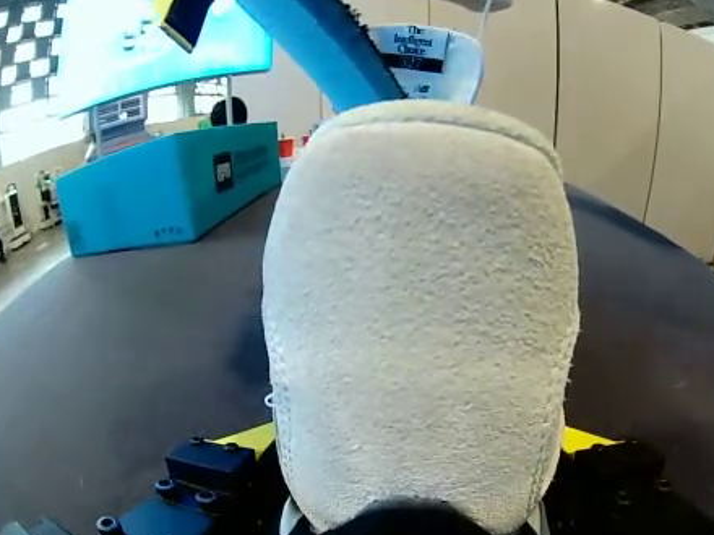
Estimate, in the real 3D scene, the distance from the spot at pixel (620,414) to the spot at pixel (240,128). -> approximately 59.3 cm
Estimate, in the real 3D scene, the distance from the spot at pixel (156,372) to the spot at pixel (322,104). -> approximately 241.8 cm
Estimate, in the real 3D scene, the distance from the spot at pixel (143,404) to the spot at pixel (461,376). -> approximately 18.6 cm
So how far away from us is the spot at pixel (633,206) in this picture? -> approximately 181.1 cm
